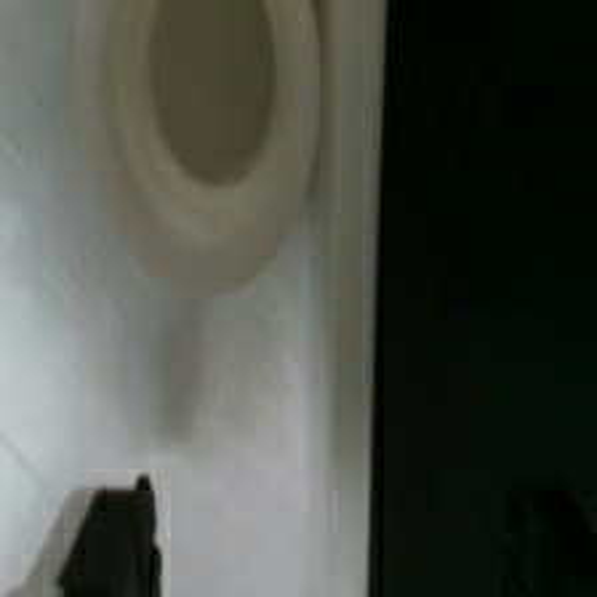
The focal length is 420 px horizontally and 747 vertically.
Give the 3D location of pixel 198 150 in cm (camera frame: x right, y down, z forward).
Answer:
(-2.4, -1.8, 9.6)

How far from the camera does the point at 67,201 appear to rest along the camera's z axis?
9.6 cm

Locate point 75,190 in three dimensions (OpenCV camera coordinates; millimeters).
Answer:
(-51, -13, 96)

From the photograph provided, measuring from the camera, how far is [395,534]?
12.4cm

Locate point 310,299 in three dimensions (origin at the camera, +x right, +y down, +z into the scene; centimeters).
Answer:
(0.2, 0.1, 10.6)

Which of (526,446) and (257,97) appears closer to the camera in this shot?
(257,97)

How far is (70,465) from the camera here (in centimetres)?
10.9

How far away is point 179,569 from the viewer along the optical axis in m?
0.12

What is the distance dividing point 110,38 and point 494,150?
8.8 centimetres

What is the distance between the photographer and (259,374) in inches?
4.30

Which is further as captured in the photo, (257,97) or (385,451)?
(385,451)

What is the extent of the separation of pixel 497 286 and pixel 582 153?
2.7 centimetres

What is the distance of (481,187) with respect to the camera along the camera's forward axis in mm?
106

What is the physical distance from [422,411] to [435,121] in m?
0.04

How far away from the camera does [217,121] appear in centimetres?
9.5

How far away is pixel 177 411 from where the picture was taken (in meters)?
0.11

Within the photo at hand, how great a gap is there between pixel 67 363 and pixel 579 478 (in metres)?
0.14

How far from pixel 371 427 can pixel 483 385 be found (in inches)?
1.25

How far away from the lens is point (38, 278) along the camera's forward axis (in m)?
0.10

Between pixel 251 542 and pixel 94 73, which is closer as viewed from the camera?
pixel 94 73

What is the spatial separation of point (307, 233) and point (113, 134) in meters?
0.04
